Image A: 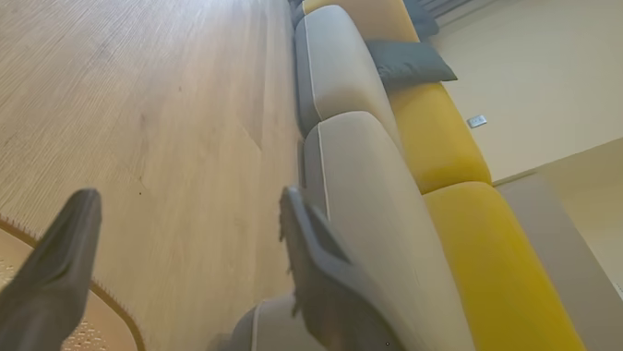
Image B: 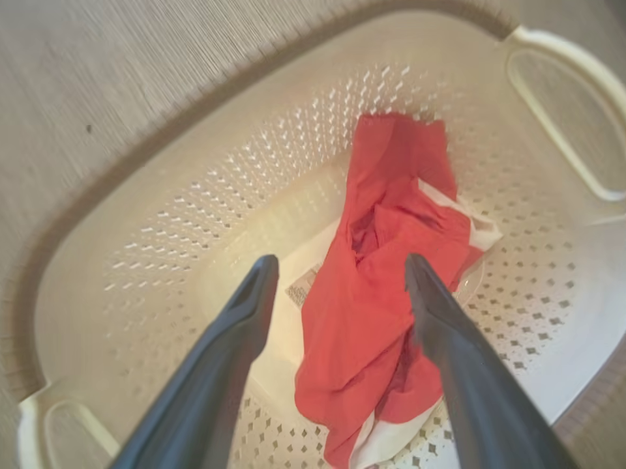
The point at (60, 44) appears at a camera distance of 1.0 ft.
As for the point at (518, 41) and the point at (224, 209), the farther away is the point at (224, 209).
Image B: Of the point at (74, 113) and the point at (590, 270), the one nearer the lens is the point at (590, 270).
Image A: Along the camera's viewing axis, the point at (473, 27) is 13.3 ft out.
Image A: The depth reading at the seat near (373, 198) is 5.3 ft.
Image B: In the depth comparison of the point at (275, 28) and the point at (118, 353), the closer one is the point at (118, 353).
